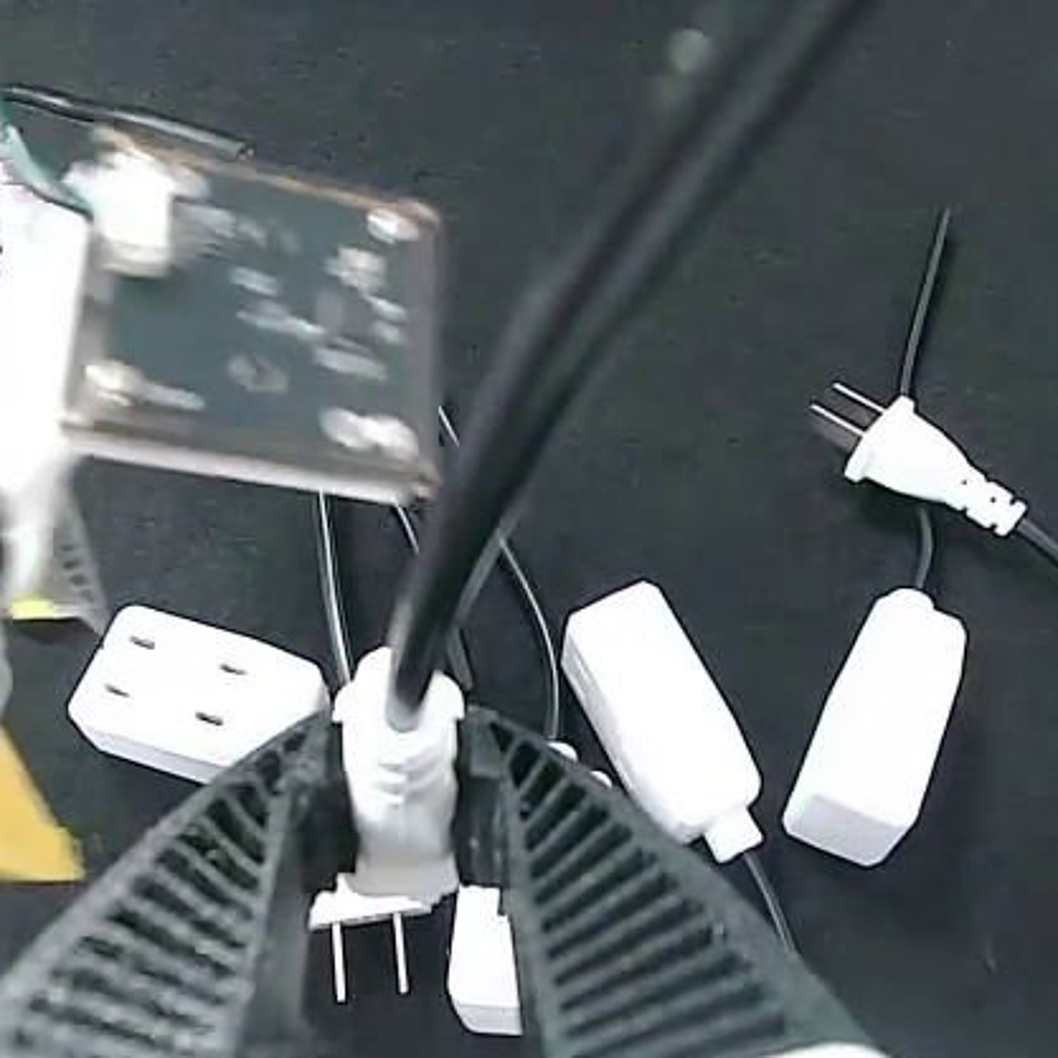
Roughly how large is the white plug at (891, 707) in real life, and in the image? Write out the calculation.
True size ≈ 5.5 cm
Edges: (836, 853), (932, 601)
Size in pixels = √((932 - 836)² + (853 - 601)²) = 270 px
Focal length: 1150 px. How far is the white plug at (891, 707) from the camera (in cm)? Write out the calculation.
Distance from the camera = focal length × true size / size in pixels = 1150 × 5.5 / 270 = 23.4 cm
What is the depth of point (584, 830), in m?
0.111
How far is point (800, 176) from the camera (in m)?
0.329
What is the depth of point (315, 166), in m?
0.347
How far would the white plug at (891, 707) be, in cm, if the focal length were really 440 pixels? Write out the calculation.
Distance from the camera = focal length × true size / size in pixels = 440 × 5.5 / 270 = 9.0 cm
